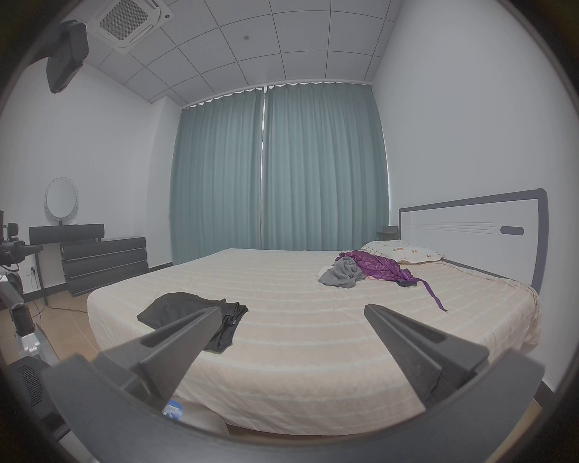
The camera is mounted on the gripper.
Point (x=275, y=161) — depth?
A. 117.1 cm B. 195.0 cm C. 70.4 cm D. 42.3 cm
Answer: B
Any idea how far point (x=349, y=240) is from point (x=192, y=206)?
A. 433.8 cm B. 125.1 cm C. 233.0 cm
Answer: C
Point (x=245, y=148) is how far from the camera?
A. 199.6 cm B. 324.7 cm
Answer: A
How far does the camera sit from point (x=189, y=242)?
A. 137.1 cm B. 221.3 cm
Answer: B
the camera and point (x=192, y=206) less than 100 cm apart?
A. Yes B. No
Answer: B
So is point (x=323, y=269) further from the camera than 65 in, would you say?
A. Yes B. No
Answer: B
